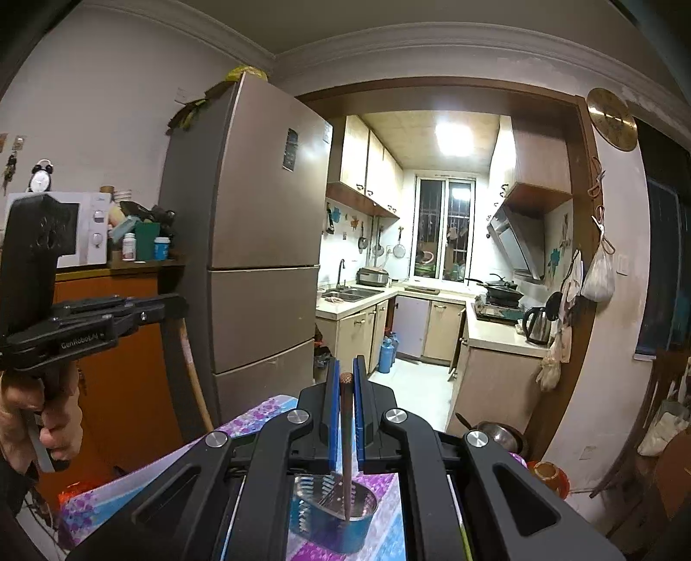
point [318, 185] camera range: 109.4 cm
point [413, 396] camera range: 213.9 cm
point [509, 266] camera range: 264.5 cm
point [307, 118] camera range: 92.6 cm
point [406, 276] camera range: 330.4 cm
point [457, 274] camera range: 316.3 cm
